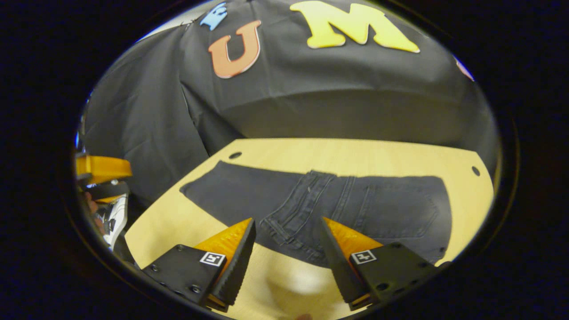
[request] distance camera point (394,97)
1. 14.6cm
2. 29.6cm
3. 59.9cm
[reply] 2
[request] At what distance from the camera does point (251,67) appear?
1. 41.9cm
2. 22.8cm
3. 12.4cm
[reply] 1
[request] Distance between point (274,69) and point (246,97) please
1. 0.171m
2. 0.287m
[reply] 1
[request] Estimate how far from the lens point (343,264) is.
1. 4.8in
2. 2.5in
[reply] 2
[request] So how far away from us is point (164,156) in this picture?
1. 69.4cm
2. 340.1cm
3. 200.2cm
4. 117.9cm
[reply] 1
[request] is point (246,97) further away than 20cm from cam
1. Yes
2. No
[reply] 1
